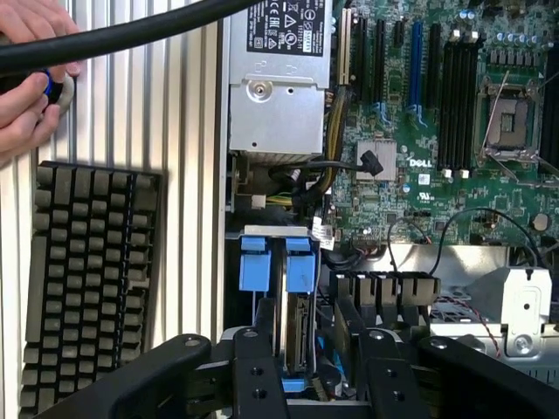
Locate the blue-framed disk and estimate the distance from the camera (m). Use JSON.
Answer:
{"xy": [297, 341], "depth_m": 0.259}

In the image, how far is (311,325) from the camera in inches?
10.22

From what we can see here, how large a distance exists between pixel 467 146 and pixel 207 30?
1.061 feet

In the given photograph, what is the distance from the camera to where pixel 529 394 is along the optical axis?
79 mm

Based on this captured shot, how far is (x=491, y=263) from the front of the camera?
0.42 meters

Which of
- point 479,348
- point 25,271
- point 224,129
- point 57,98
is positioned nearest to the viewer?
point 224,129

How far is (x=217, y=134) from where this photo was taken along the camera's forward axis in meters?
0.22

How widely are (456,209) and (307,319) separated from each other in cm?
24.9

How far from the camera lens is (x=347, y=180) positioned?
388mm

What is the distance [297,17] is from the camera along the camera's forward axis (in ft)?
0.73

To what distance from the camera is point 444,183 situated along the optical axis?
0.40 meters

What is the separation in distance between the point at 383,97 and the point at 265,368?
0.36m

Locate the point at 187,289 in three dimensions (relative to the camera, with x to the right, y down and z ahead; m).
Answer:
(-0.106, 0.088, 0.396)

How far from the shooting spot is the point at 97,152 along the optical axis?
0.39m

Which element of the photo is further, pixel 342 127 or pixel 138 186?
pixel 138 186

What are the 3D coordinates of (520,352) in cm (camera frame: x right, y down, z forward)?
(23.4, 13.5, 33.1)

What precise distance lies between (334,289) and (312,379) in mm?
97

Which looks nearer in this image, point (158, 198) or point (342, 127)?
point (342, 127)
